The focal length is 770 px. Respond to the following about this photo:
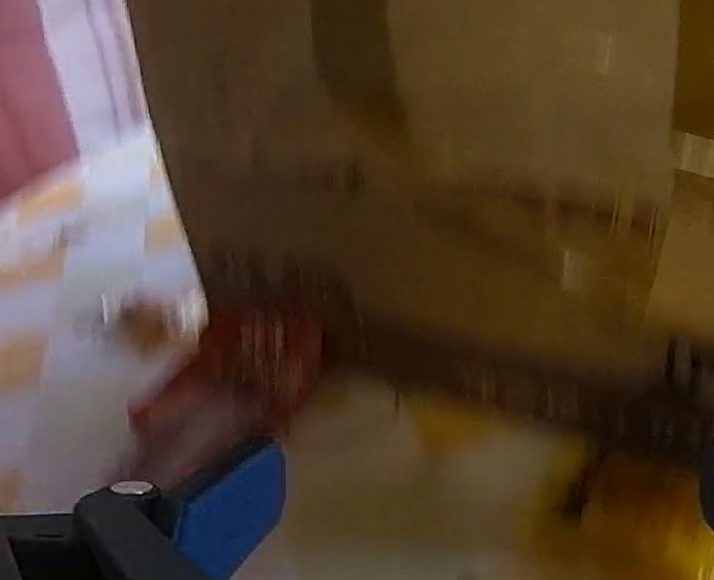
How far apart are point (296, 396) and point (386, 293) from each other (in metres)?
0.061

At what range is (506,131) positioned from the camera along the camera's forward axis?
209mm

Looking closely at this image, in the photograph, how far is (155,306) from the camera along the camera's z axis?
0.402 meters

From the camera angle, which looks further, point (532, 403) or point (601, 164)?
point (532, 403)

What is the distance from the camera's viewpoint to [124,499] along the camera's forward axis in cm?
9.4

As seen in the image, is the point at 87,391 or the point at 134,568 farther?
the point at 87,391

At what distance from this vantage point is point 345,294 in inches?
11.47

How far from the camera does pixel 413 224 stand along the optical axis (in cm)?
25.1

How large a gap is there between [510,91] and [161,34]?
14.5 centimetres

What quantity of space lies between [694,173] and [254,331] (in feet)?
0.656

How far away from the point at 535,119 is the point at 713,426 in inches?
4.34

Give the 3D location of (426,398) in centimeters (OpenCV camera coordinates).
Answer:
(2.6, 4.2, 30.1)

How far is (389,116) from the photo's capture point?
230mm

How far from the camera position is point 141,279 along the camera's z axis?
1.415ft

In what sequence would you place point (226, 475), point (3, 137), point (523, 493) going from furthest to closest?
point (3, 137), point (523, 493), point (226, 475)

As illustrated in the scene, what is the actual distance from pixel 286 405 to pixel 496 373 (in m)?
0.087

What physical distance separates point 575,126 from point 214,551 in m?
0.141

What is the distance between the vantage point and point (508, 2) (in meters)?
0.187

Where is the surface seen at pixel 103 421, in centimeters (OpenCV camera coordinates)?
(-11.3, 5.7, 32.8)

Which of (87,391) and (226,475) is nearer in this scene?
(226,475)

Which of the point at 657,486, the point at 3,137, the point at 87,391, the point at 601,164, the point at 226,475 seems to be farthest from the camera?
the point at 3,137

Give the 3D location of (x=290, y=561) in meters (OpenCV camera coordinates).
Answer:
(-0.024, 0.089, 0.246)

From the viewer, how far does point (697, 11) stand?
0.159 m
